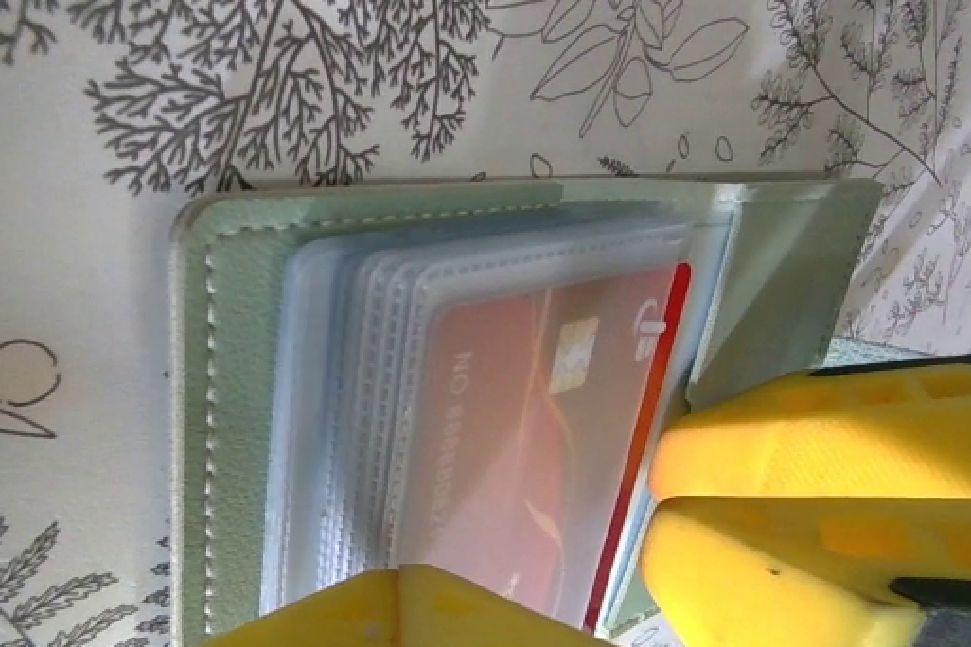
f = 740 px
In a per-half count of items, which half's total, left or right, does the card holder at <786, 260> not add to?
left

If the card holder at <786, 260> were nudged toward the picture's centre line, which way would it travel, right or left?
left

